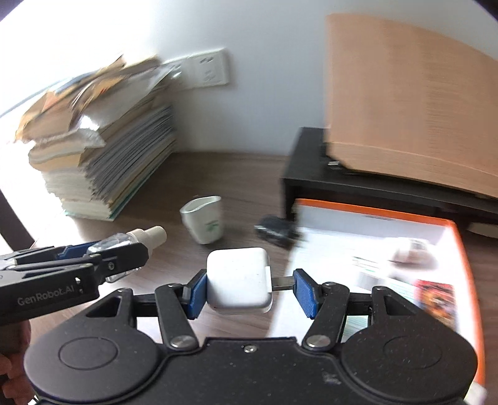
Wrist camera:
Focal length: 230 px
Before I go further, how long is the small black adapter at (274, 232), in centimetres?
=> Approximately 6.1 centimetres.
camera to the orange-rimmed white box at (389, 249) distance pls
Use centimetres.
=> Its depth is about 24.7 centimetres.
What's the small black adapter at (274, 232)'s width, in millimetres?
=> Something like 39 millimetres.
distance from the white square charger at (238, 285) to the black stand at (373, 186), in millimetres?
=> Close to 222 millimetres.
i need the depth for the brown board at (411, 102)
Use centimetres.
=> Maybe 24.1 centimetres.
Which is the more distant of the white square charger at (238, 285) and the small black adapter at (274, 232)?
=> The small black adapter lies farther out.
